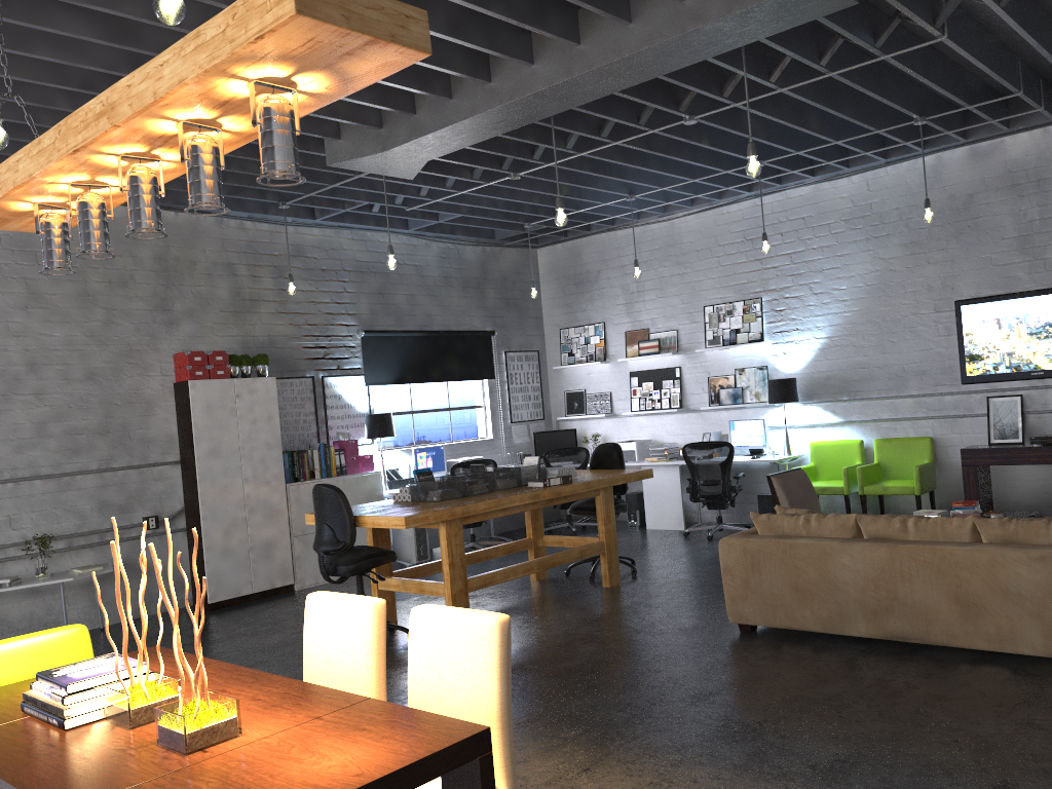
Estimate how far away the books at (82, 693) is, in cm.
276.2
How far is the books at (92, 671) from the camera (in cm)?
276.2
